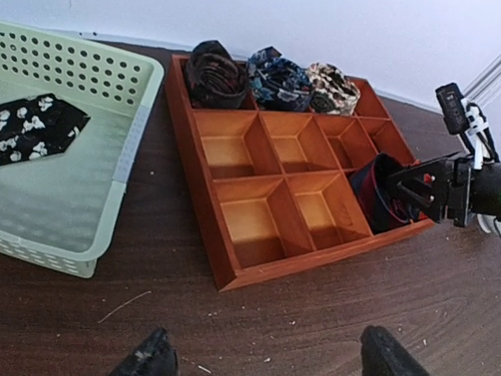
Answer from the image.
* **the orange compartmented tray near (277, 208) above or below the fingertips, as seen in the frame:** Above.
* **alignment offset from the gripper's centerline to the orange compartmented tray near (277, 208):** Right by 1cm, then down by 10cm.
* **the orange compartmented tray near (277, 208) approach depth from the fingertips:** 25cm.
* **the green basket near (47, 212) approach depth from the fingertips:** 16cm.
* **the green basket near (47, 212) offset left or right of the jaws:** Left by 20cm.
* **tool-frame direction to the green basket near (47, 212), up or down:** Down.
